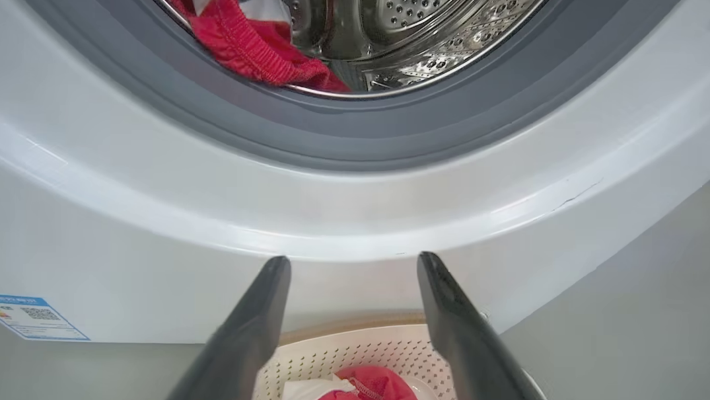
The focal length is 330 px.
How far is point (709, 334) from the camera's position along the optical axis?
584 mm

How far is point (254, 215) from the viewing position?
239 millimetres

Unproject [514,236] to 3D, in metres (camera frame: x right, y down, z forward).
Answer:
(0.132, 0.030, 0.265)

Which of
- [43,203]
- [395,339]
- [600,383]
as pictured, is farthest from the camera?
[600,383]

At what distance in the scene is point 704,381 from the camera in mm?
507

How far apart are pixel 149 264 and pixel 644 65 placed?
35.3cm

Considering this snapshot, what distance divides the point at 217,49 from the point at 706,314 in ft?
3.189

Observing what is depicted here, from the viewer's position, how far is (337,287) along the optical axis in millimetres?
304

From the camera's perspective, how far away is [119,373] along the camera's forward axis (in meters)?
0.359

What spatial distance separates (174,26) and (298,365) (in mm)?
311

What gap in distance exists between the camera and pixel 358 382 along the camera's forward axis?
31.3 centimetres

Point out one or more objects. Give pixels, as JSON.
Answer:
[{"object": "drum", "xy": [404, 21]}]

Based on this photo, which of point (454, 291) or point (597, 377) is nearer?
point (454, 291)

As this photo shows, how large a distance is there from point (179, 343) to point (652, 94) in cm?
49.8

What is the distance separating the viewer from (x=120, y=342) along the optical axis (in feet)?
1.232

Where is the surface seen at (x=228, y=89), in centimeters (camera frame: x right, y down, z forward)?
(-7.8, -6.8, 20.3)

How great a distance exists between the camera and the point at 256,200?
22.9 cm

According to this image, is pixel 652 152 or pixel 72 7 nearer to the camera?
pixel 72 7
